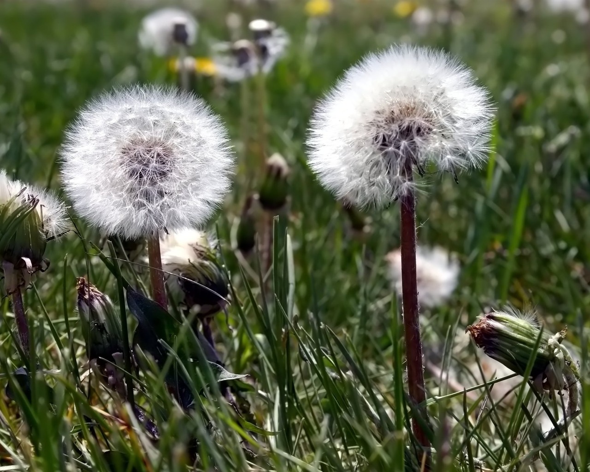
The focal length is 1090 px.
Q: How long is the dandelion seed located at [398, 125] in actual size? Give it in millimetres.
A: Measured along its longest side, the dandelion seed located at [398, 125] is about 43mm.
Q: How wide is the closed dandelion bud located at [523, 347] where the fingers would close on it? Give it in millimetres.
A: Side to side, the width of the closed dandelion bud located at [523, 347] is about 13mm.
Q: gripper aperture needed for the dried seed head located at [195, 271]? Give it in millimetres.
A: From the image, the width of the dried seed head located at [195, 271] is estimated at 15mm.
Q: How long is the closed dandelion bud located at [523, 347] from one end to the other? Give it in millimetres.
A: At full length, the closed dandelion bud located at [523, 347] measures close to 26mm.
